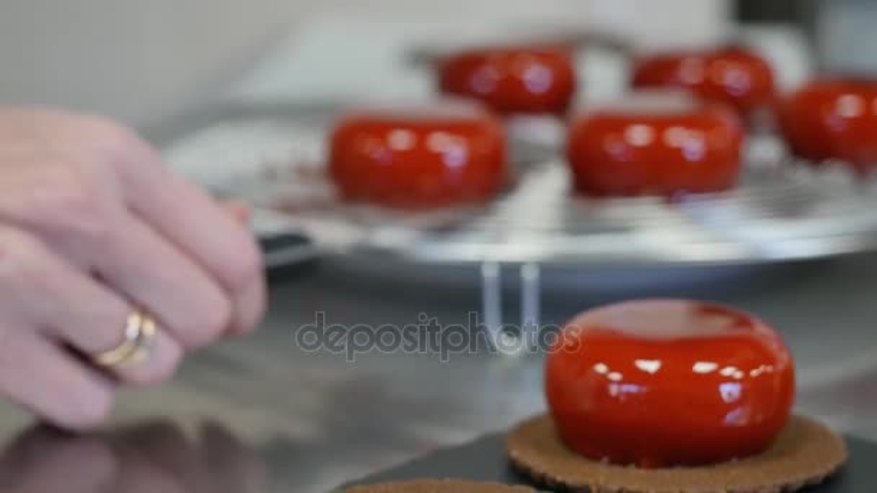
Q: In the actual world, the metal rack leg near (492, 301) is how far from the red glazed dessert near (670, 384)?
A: 16.8 centimeters
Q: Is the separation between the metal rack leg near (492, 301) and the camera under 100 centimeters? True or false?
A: true
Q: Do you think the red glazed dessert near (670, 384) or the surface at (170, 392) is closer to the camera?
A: the red glazed dessert near (670, 384)
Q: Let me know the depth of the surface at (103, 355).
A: 73.2 centimeters
